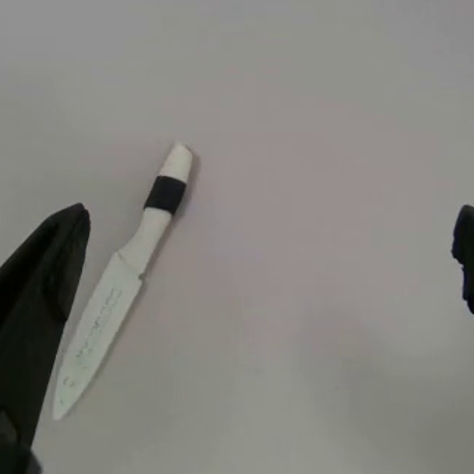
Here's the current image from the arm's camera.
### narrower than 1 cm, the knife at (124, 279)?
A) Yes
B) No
B

